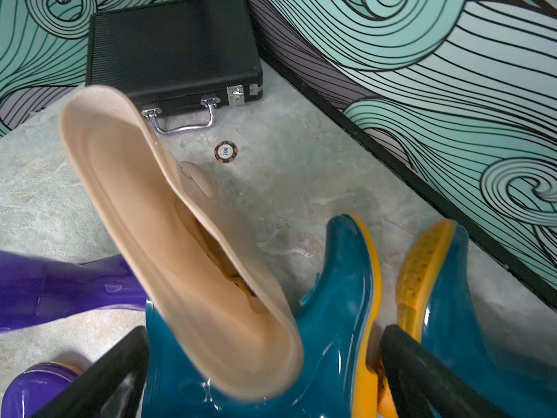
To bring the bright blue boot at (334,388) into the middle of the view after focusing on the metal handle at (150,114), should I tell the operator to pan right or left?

right

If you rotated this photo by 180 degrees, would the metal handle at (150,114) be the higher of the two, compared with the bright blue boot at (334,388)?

no

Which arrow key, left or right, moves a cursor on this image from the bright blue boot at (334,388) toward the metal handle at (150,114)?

left

